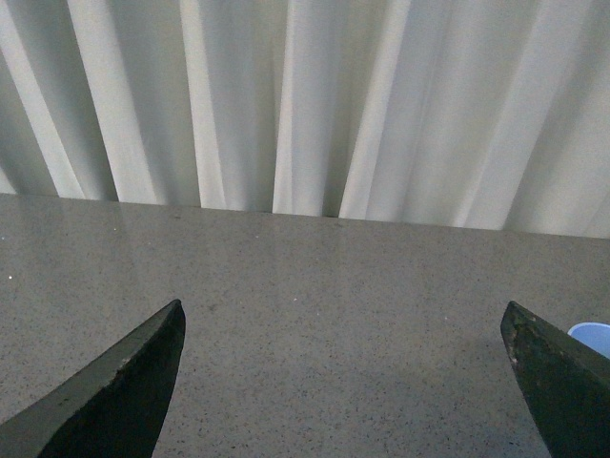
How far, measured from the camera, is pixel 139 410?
0.077 meters

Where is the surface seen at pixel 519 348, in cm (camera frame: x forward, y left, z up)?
(9.1, -5.2, -2.8)

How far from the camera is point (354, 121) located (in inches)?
23.15

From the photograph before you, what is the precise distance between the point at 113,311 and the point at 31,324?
0.090m

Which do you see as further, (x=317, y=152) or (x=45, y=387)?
(x=317, y=152)

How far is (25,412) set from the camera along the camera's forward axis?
6.2 centimetres

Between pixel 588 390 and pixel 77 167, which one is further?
pixel 77 167

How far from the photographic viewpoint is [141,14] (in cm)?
54.2

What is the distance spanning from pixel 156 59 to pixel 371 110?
13.20 inches

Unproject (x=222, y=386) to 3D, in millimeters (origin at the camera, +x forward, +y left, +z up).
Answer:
(378, 82, -152)

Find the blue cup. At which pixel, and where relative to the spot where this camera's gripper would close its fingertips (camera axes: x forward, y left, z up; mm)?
[593,336], offset (225, -241, -67)

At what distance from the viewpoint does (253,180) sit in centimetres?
67.4

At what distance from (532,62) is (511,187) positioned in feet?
0.611

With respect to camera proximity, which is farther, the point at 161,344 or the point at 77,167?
the point at 77,167

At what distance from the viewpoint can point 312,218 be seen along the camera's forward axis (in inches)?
26.80

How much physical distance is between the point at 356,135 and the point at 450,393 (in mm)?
382

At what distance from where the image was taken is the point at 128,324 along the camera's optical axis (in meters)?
0.447

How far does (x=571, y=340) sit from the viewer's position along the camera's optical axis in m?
0.082
